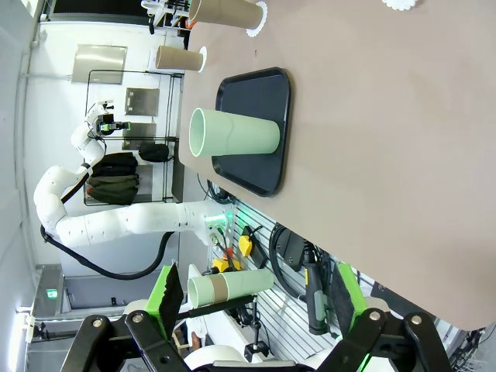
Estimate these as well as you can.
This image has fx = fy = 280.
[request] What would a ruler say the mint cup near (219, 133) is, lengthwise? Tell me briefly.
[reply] I'd put the mint cup near (219, 133) at 17.3 centimetres.
